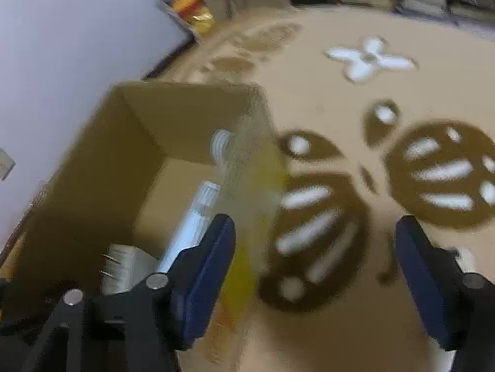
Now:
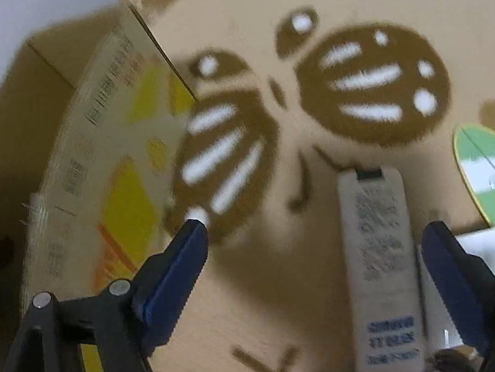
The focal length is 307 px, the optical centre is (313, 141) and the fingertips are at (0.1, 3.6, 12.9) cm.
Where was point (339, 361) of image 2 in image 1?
out of view
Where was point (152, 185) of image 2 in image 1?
[254, 254]
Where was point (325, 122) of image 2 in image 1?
[410, 208]
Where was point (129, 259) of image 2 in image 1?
[229, 322]
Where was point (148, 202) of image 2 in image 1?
[251, 270]
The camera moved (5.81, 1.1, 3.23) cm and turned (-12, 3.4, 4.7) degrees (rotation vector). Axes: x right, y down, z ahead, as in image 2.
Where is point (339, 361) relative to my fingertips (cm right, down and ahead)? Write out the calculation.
Same point in image 1: out of view, so can't triangulate
Depth ≈ 14.5 cm
Right of the camera ≈ 1.5 cm
Down from the camera ≈ 12.8 cm
From the fingertips = (right, down, depth) − fingertips = (1.5, 12.8, 14.5) − (0.1, 3.6, 12.9) = (1.4, 9.2, 1.6) cm
Between the fingers? no
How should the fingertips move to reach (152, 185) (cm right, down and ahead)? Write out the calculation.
Same point in image 1: (254, 254)
Lens distortion: too large to triangulate
Depth ≈ 18.1 cm
Right of the camera ≈ -10.7 cm
Down from the camera ≈ 2.9 cm
From the fingertips = (right, down, depth) − fingertips = (-10.7, 2.9, 18.1) − (0.1, 3.6, 12.9) = (-10.8, -0.7, 5.2) cm
Between the fingers? no
